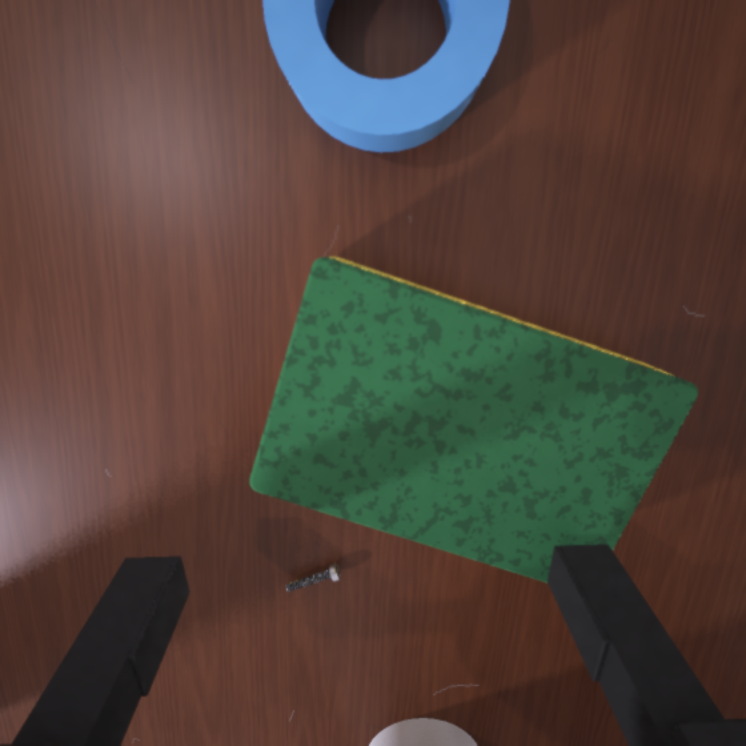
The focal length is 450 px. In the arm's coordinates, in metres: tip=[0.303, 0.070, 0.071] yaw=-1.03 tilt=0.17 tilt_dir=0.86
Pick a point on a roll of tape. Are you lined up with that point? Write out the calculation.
Roll of tape: at (390, 101)
Going straight down, the gripper lands at: (373, 495)
Offset right in the image ≈ 0.006 m
Offset up in the image ≈ 0.115 m
Image right, in the arm's axes = (cos(yaw), sin(yaw)) = (cos(-1.03), sin(-1.03)) = (0.515, -0.857)
Image up, in the arm's axes = (-sin(yaw), cos(yaw)) = (0.857, 0.515)
Move = offset right × image right + offset up × image up = 0.006 × (0.515, -0.857) + 0.115 × (0.857, 0.515) = (0.102, 0.054) m
Target = tip + move = (0.303, 0.070) + (0.102, 0.054) = (0.405, 0.124) m
Distance to move = √(0.102² + 0.054²) = 0.115 m
Lined up (within 0.02 m)? 0.115 ≥ 0.02, so no
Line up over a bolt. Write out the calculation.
Bolt: at (316, 578)
Going straight down, the gripper lands at: (373, 495)
Offset right in the image ≈ -0.020 m
Offset up in the image ≈ -0.030 m
Image right, in the arm's axes = (cos(yaw), sin(yaw)) = (cos(-1.03), sin(-1.03)) = (0.515, -0.857)
Image up, in the arm's axes = (-sin(yaw), cos(yaw)) = (0.857, 0.515)
Move = offset right × image right + offset up × image up = -0.020 × (0.515, -0.857) + (-0.030) × (0.857, 0.515) = (-0.036, 0.002) m
Target = tip + move = (0.303, 0.070) + (-0.036, 0.002) = (0.267, 0.072) m
Distance to move = √((-0.036)² + 0.002²) = 0.036 m
Lined up before the move (within 0.02 m)? 0.036 ≥ 0.02, so no
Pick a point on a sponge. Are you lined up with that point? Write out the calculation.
Sponge: at (460, 422)
Going straight down, the gripper lands at: (373, 495)
Offset right in the image ≈ 0.024 m
Offset up in the image ≈ 0.037 m
Image right, in the arm's axes = (cos(yaw), sin(yaw)) = (cos(-1.03), sin(-1.03)) = (0.515, -0.857)
Image up, in the arm's axes = (-sin(yaw), cos(yaw)) = (0.857, 0.515)
Move = offset right × image right + offset up × image up = 0.024 × (0.515, -0.857) + 0.037 × (0.857, 0.515) = (0.044, -0.002) m
Target = tip + move = (0.303, 0.070) + (0.044, -0.002) = (0.347, 0.068) m
Distance to move = √(0.044² + (-0.002)²) = 0.044 m
Lined up (within 0.02 m)? 0.044 ≥ 0.02, so no
